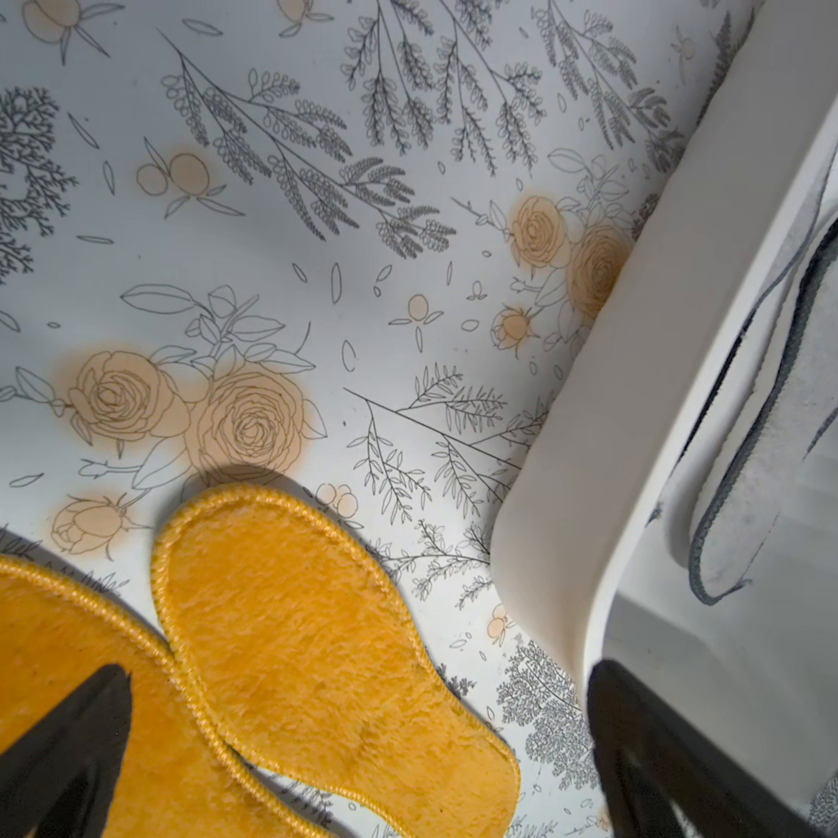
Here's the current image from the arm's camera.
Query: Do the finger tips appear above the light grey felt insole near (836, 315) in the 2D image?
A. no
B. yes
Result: A.
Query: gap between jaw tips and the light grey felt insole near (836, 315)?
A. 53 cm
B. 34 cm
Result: B.
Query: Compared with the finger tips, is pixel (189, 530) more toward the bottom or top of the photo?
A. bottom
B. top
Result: B.
